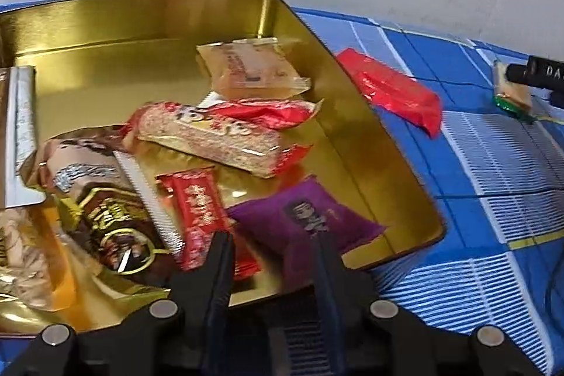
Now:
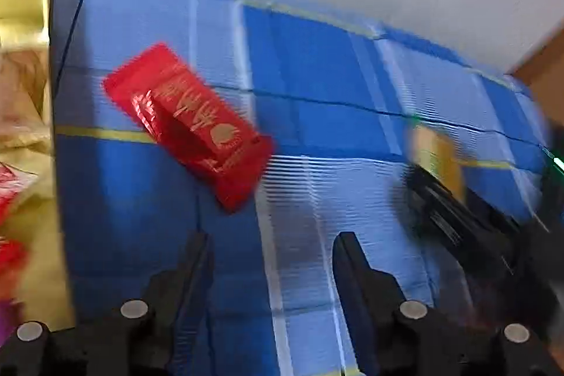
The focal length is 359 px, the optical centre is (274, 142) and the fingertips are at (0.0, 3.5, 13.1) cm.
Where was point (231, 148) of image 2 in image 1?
[422, 100]
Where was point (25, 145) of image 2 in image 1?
[295, 92]
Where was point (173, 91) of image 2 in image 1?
[374, 70]
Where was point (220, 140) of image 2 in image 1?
[414, 95]
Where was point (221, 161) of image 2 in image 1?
[420, 105]
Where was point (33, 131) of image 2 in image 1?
[300, 84]
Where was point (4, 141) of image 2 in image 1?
[275, 91]
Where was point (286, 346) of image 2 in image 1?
[494, 217]
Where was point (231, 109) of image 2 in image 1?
[412, 80]
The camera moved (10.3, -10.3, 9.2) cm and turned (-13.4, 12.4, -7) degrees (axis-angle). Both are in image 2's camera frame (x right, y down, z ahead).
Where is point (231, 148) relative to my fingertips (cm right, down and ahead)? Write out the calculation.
In image 1: (422, 100)
Lens distortion: too large to triangulate
Estimated depth ≈ 22.1 cm
Right of the camera = (x - centre x) * depth / focal length = (231 - 274) * 22.1 / 359 = -2.6 cm
Down from the camera = (y - centre y) * depth / focal length = (148 - 142) * 22.1 / 359 = 0.4 cm
Offset = (right, down, depth) - fingertips = (-2.6, 0.4, 22.1) - (0.0, 3.5, 13.1) = (-2.6, -3.1, 9.0) cm
Between the fingers? no
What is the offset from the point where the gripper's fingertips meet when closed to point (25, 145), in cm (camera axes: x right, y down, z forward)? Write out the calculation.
In image 1: (295, 92)
Lens distortion: too large to triangulate
Estimated depth ≈ 16.1 cm
Right of the camera ≈ -13.5 cm
Down from the camera ≈ 0.2 cm
Offset = (right, down, depth) - fingertips = (-13.5, 0.2, 16.1) - (0.0, 3.5, 13.1) = (-13.5, -3.3, 3.0) cm
Between the fingers? no
